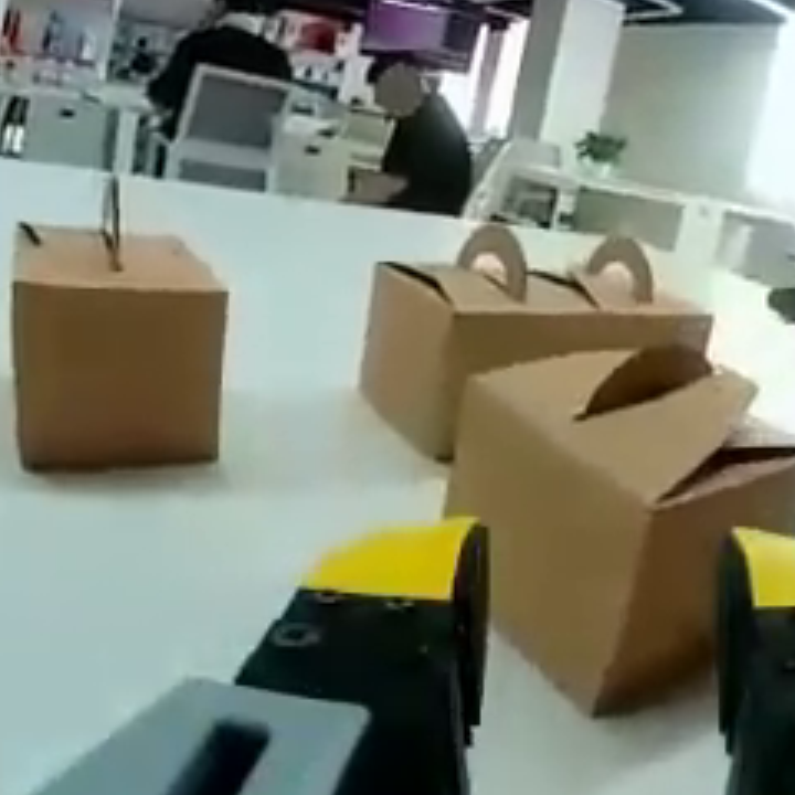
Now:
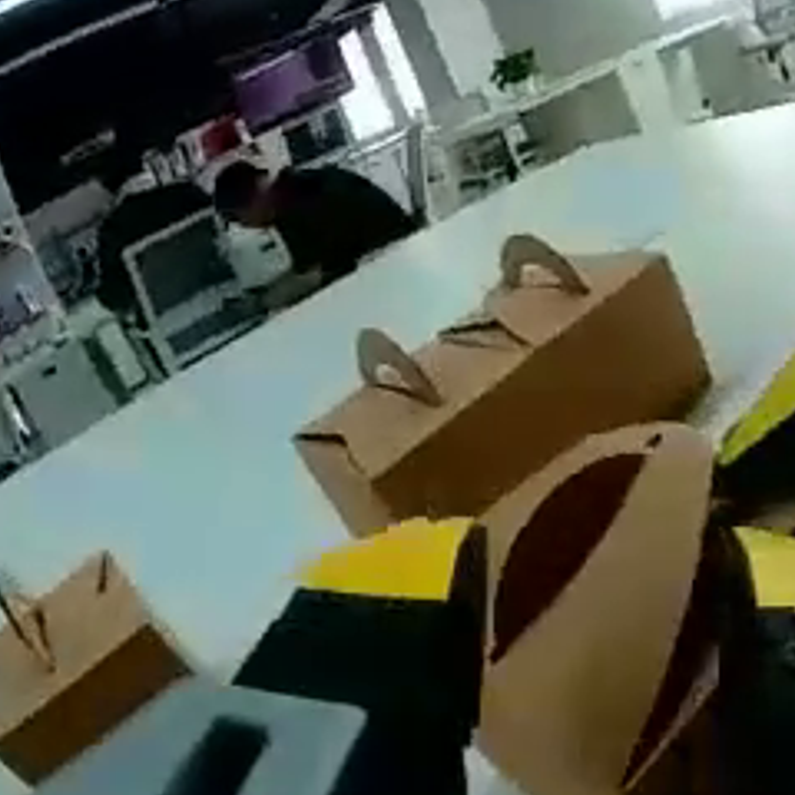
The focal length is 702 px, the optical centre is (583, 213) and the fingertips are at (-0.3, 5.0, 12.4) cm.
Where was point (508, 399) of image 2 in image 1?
[575, 324]
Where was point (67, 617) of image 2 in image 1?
[140, 250]
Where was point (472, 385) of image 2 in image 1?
[548, 305]
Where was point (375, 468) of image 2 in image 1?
[460, 307]
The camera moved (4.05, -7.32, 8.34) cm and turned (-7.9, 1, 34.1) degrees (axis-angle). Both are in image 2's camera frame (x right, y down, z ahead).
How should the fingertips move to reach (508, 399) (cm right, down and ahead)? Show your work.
In image 1: (575, 324)
Lens distortion: small
Corrected for the turn = (575, 324) rotated by (7.9, -1, -34.1) degrees = (599, 221)
Parallax in y = 221 − 399 = -178 px
Pixels from centre = 221 − 213 = 8 px
Depth = (focal length × move down − pixels from centre × move ahead) / parallax = (702 × (-7.32) − 8 × 8.34) / (-178) = (-5138.64 − 66.72) / (-178) = -5205.36 / (-178) = 29.2 cm
Right of the camera ≈ -3.2 cm
Down from the camera ≈ 8.0 cm
From the fingertips = (right, down, depth) − fingertips = (-3.2, 8.0, 29.2) − (-0.3, 5.0, 12.4) = (-2.9, 3.0, 16.8) cm
Between the fingers? no
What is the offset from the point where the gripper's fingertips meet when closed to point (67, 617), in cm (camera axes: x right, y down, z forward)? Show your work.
In image 1: (140, 250)
Lens distortion: too large to triangulate
Depth ≈ 19.4 cm
Right of the camera ≈ -21.4 cm
Down from the camera ≈ 16.8 cm
From the fingertips = (right, down, depth) − fingertips = (-21.4, 16.8, 19.4) − (-0.3, 5.0, 12.4) = (-21.1, 11.8, 7.0) cm
Between the fingers? no
